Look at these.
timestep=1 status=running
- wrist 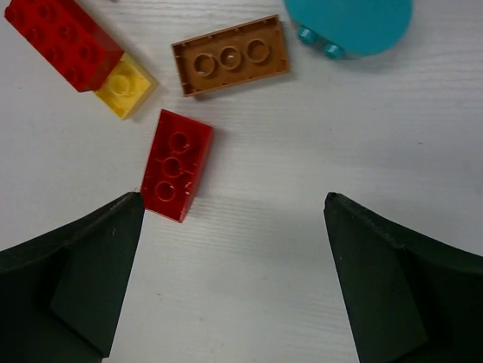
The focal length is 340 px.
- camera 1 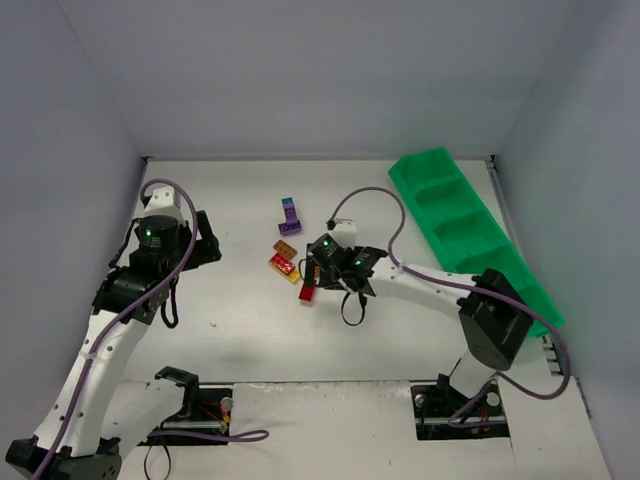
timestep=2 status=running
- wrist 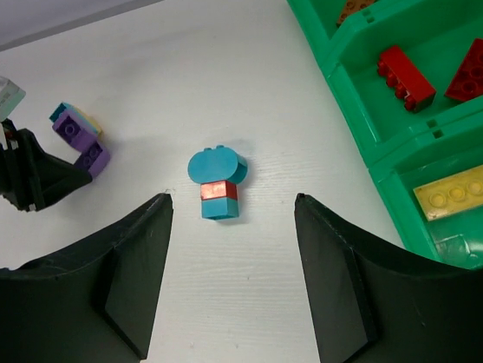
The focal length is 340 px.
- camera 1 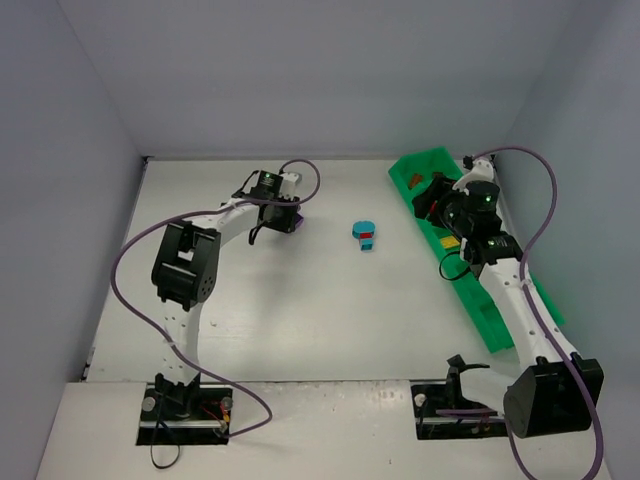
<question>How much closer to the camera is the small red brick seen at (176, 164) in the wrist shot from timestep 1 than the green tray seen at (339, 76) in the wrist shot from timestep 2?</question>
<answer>5.4 inches</answer>
